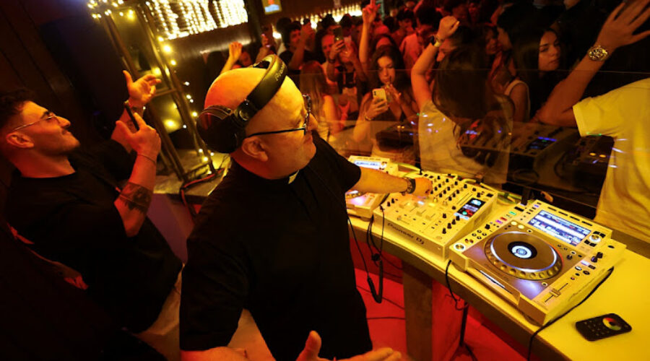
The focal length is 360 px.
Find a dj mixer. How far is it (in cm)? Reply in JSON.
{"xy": [438, 211], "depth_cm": 93.4}
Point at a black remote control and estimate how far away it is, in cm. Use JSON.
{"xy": [602, 326], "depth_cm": 67.7}
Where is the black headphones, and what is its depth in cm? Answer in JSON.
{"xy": [237, 120], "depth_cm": 62.3}
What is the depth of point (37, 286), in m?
1.400
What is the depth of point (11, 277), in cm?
132.7
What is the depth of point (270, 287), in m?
0.704
